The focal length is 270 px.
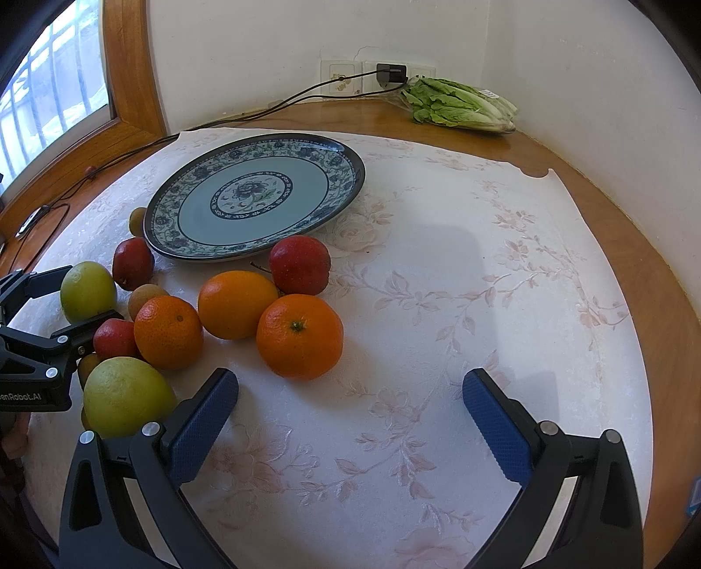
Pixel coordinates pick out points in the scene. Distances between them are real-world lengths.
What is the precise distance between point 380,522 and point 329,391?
0.059 metres

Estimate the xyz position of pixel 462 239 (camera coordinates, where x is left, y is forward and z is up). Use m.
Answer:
(-0.077, 0.165, 0.038)

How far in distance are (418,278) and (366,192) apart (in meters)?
0.092

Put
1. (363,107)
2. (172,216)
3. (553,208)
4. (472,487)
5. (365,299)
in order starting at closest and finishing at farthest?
(472,487)
(365,299)
(172,216)
(553,208)
(363,107)

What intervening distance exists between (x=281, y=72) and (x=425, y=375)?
22.57 inches

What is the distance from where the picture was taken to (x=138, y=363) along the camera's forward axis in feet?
0.267

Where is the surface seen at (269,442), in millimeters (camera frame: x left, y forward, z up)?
(30, 93, -58)

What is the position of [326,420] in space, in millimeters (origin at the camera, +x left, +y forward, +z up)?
(8, 100, -49)

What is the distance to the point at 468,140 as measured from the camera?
1.055ft

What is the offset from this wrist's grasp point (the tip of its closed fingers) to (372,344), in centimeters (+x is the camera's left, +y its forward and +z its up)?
(-1.1, -0.8, 1.5)

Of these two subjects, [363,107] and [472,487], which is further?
[363,107]

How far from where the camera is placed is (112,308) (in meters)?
0.119

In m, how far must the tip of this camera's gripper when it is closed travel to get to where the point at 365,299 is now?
0.037

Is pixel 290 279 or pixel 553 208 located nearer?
pixel 290 279

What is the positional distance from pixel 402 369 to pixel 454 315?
4.1cm

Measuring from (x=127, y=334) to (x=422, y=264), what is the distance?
0.161 metres

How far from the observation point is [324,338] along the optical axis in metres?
0.095

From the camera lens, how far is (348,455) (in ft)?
0.299

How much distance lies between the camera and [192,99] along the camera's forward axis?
0.364 m

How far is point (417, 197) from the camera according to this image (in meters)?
0.196

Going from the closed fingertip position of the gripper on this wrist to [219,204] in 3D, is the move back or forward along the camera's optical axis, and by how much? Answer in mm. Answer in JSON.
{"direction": "forward", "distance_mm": 56}

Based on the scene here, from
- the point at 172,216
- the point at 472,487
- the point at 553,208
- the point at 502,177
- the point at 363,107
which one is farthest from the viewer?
the point at 363,107

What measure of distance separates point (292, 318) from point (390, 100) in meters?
0.460

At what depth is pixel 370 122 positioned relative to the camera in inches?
13.65

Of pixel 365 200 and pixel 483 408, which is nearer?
pixel 483 408

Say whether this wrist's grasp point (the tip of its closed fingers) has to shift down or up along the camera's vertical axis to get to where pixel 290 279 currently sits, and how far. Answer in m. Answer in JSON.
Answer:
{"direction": "up", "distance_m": 0.044}

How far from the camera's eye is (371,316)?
13.0 centimetres
